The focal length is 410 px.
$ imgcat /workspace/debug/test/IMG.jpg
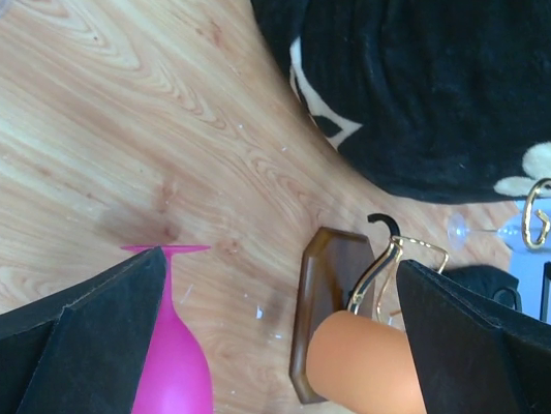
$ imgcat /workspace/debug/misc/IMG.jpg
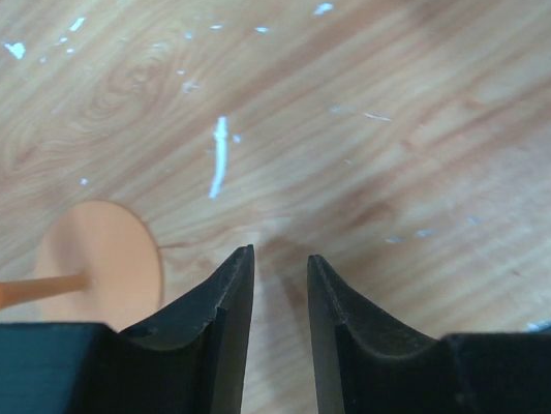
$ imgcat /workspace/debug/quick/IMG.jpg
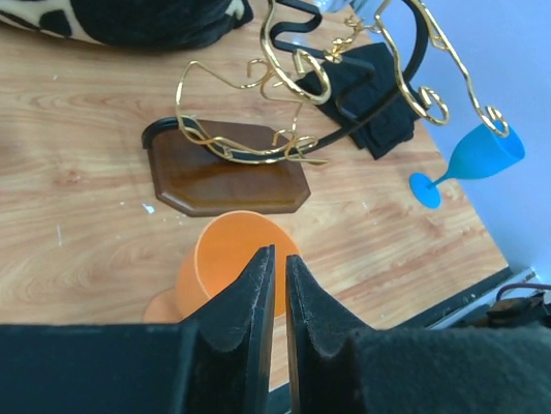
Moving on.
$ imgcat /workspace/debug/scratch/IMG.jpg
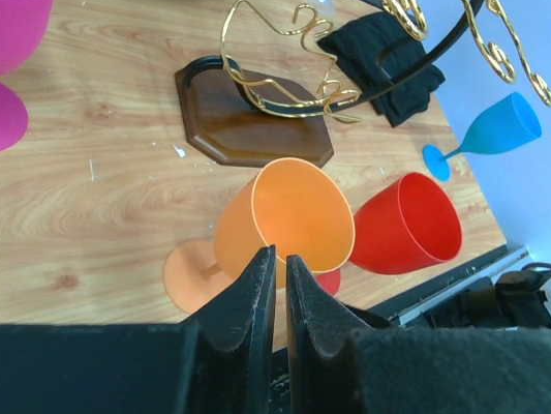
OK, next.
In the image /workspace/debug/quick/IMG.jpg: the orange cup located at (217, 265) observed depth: 318 mm.
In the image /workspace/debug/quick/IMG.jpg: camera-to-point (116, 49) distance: 534 mm.
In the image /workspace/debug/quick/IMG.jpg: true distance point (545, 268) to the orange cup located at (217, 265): 717 mm.
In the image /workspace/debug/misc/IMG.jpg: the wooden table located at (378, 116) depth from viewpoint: 148 mm.
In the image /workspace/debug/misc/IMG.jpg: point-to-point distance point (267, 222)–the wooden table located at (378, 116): 58 mm.
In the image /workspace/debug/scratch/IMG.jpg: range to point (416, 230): 385 mm.
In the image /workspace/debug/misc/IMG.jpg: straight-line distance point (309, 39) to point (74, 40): 121 mm.
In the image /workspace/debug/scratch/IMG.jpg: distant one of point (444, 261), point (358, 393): Point (444, 261).
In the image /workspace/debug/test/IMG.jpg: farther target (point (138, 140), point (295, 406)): Point (295, 406).
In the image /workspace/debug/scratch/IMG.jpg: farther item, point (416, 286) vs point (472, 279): Point (472, 279).
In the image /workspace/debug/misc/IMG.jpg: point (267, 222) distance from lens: 161 mm.
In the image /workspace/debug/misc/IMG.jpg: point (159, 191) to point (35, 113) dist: 87 mm.
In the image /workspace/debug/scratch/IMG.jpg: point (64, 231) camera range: 334 mm.
